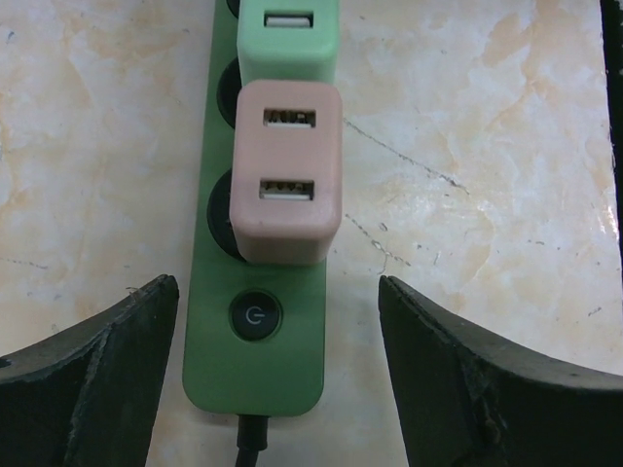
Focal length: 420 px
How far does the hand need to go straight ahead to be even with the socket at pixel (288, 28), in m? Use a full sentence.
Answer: The forward distance from the fingertips along the gripper's pointing direction to the socket at pixel (288, 28) is 0.024 m.
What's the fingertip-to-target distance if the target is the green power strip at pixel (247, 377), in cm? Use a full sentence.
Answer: The separation between the fingertips and the green power strip at pixel (247, 377) measures 3.2 cm.
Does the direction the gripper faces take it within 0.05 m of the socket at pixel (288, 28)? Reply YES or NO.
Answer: NO
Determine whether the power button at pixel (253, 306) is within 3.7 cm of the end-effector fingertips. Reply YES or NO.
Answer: YES
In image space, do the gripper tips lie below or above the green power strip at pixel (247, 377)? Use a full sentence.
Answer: The gripper tips appear above the green power strip at pixel (247, 377) in the photo.
